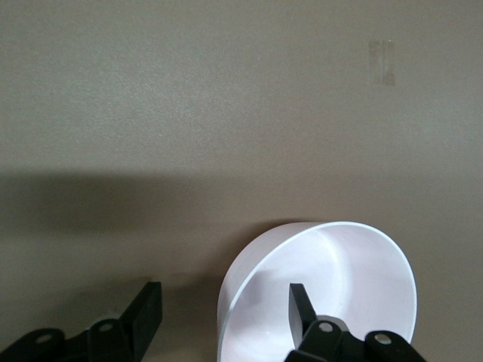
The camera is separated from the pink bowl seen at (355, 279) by 19.8 cm.
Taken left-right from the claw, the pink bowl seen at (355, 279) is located 8.6 cm right.
